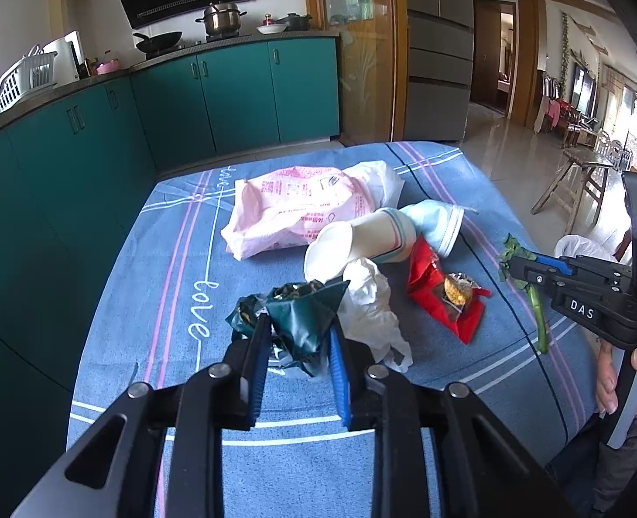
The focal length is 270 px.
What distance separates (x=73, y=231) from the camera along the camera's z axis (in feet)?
1.920

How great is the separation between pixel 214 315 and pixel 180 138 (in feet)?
5.349

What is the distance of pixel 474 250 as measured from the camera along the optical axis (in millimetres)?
272

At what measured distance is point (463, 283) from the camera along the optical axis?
0.713ft

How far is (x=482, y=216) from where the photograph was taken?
1.041ft

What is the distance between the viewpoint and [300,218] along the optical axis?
22.8cm

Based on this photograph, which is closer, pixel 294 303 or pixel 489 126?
pixel 294 303

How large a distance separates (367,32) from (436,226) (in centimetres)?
139.0

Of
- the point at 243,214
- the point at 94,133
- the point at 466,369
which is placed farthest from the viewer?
the point at 94,133

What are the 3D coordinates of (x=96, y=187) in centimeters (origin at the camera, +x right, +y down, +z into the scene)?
(-85.6, -27.7, 75.0)

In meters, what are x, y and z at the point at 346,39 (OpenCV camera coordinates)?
(0.204, -1.324, 1.217)

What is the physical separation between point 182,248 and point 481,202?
406 mm

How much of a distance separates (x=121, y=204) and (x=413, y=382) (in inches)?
51.56

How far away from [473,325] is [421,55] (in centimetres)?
187.4

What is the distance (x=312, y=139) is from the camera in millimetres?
1737

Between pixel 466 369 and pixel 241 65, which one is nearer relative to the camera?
pixel 466 369

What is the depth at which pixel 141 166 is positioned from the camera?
1.224m

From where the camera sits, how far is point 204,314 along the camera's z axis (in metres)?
0.222

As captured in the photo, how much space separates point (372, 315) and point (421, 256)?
0.075 m

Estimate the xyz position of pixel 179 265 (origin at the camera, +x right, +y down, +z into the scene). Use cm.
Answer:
(-15.1, 0.8, 26.6)

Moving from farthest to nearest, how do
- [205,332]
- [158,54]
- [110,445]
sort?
[158,54] > [205,332] > [110,445]

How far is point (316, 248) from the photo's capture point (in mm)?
210

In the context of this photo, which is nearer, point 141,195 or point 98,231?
point 98,231
